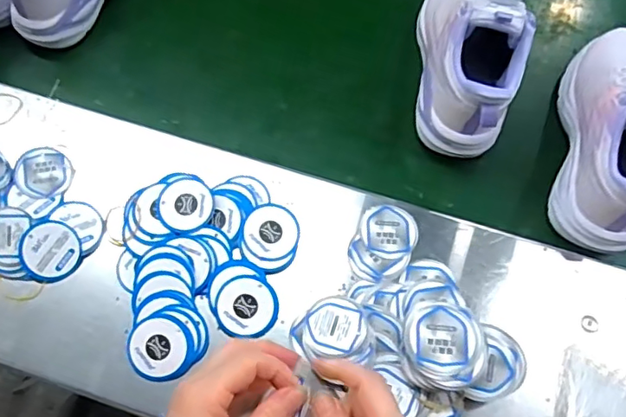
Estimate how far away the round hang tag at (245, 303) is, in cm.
44.0
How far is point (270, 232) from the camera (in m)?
0.457
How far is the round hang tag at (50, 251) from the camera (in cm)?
45.3
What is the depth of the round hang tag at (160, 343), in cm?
42.5
